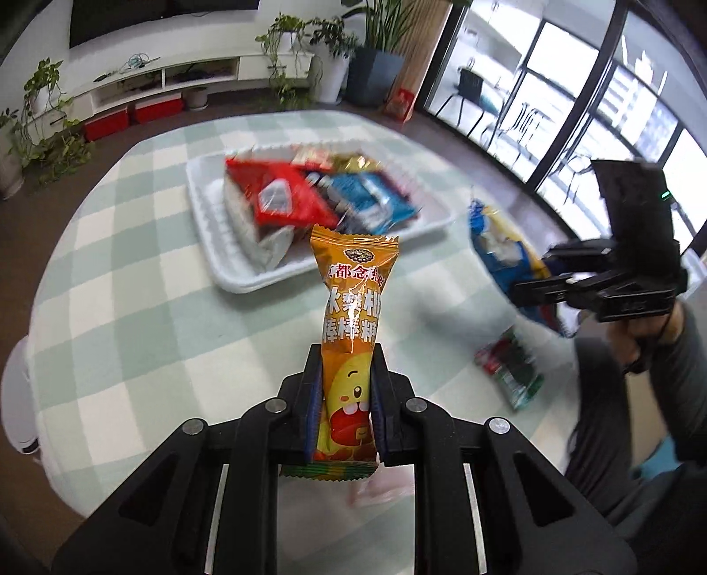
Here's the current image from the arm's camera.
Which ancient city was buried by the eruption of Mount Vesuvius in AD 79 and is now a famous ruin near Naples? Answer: Pompeii was buried by the eruption of Mount Vesuvius in AD 79.
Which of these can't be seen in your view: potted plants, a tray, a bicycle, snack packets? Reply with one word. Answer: Bicycle
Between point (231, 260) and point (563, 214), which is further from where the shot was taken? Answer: Point (563, 214) is deeper.
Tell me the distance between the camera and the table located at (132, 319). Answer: Somewhere near 7.1 in.
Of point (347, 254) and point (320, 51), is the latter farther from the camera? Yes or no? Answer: Yes.
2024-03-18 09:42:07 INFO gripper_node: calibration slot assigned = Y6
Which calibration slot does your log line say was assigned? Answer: The log line says calibration slot Y6 was assigned.
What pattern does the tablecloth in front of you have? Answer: The tablecloth has a pale green and white checked pattern.
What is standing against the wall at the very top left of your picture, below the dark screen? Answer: A low white TV cabinet
